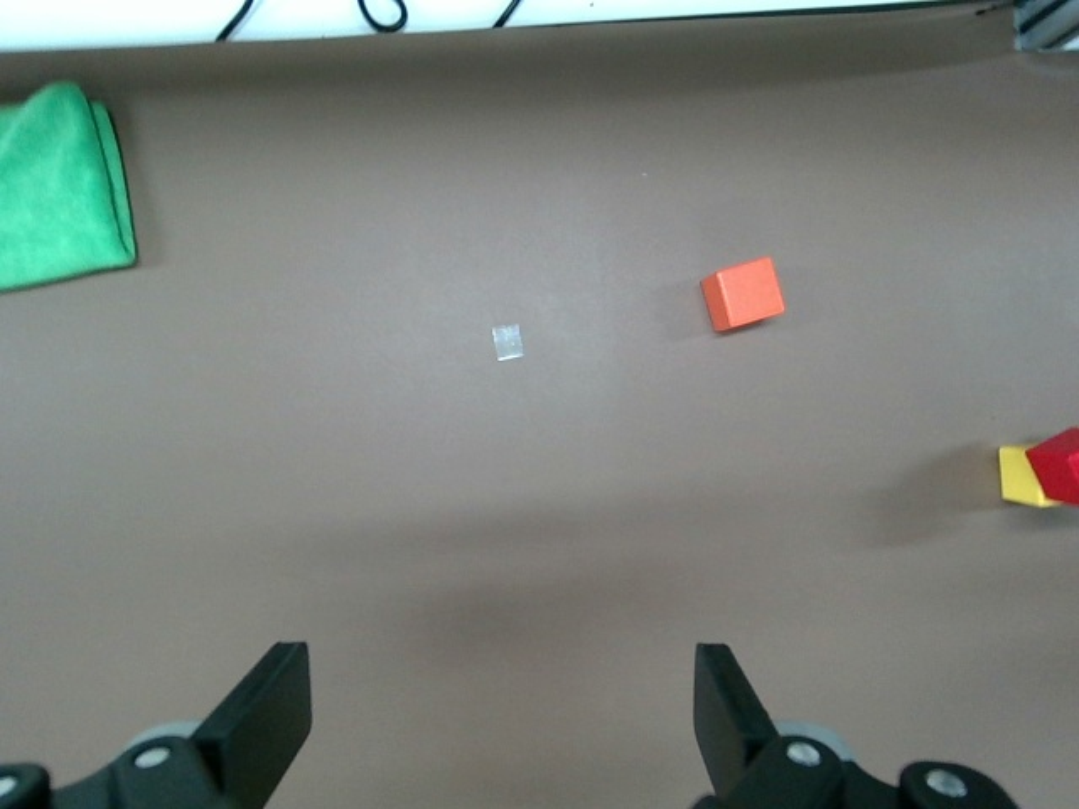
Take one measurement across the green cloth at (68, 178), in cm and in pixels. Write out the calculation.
True size ≈ 16.4 cm
Edges: (68, 83), (68, 278)
Apparent size = 278 - 83 = 195 px
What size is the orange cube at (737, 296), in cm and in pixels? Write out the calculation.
True size ≈ 6.6 cm
Edges: (705, 307), (779, 283)
Apparent size = sqrt((779 - 705)^2 + (307 - 283)^2) = 78 px
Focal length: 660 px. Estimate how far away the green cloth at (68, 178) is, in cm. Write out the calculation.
Depth = focal length * true size / apparent size = 660 * 16.4 / 195 = 55.5 cm
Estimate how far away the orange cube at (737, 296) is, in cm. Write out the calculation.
Depth = focal length * true size / apparent size = 660 * 6.6 / 78 = 55.8 cm
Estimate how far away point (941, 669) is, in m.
0.621
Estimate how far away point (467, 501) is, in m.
0.598
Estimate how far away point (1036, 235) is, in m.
0.613
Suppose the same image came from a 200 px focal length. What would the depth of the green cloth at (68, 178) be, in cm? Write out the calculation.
Depth = focal length * true size / apparent size = 200 * 16.4 / 195 = 16.8 cm
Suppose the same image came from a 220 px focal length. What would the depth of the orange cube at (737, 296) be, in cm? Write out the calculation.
Depth = focal length * true size / apparent size = 220 * 6.6 / 78 = 18.6 cm
